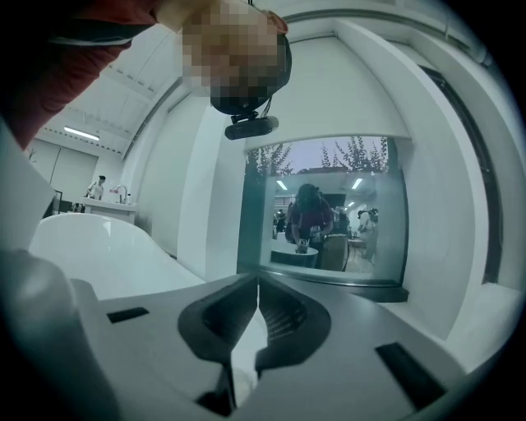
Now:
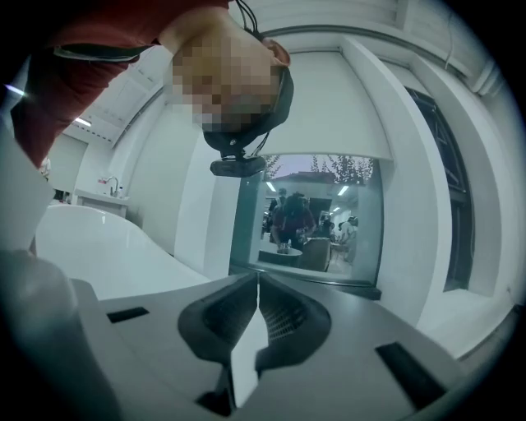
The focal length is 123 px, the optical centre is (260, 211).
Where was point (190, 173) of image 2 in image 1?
[190, 172]
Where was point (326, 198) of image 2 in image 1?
[340, 193]
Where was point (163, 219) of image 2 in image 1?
[170, 223]
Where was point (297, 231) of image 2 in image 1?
[312, 229]
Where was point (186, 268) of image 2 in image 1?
[187, 272]
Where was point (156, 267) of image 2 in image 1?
[159, 271]
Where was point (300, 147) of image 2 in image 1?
[306, 133]
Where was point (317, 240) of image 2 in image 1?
[334, 237]
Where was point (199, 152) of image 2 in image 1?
[198, 149]
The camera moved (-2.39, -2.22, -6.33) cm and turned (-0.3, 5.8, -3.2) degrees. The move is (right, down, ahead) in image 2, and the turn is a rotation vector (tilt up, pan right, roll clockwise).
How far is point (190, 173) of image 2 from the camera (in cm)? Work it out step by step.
Match in image 1: (190, 172)
Lens distortion: too large to triangulate
Estimated depth ~ 54.9 cm
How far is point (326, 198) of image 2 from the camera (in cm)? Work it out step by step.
Match in image 1: (340, 193)
Lens distortion: too large to triangulate
Estimated depth ~ 73.1 cm
